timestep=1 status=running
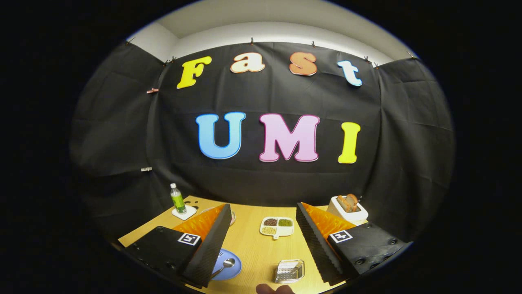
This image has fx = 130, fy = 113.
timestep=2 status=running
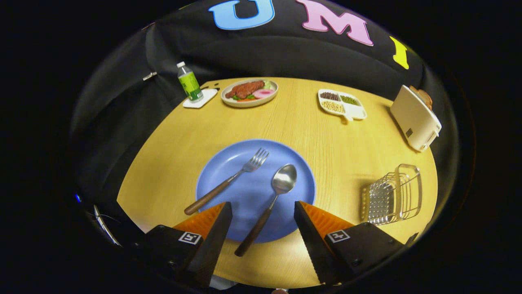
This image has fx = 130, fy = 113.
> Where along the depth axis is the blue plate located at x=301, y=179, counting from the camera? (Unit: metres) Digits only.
0.222
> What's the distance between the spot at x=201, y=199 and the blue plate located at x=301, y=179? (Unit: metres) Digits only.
0.175
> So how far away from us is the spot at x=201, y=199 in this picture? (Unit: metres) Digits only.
0.193
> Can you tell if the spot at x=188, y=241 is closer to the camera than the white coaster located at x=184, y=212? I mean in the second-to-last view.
Yes
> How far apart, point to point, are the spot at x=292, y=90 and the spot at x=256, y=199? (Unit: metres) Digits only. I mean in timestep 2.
0.428
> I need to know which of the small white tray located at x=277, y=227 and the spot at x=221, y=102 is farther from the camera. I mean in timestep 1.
spot at x=221, y=102
